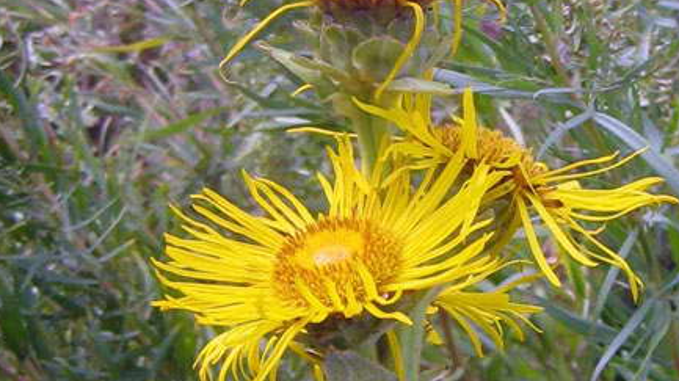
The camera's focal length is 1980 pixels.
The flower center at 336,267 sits 42.0 centimetres from the camera.
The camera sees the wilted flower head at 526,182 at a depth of 44.7 centimetres.
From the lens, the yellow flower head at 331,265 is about 42.0 centimetres away.
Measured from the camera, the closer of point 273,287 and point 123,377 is point 273,287.
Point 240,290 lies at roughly 43.2 centimetres from the camera.
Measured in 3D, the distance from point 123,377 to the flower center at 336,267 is 17.9 centimetres.
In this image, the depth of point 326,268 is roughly 42.0 centimetres.
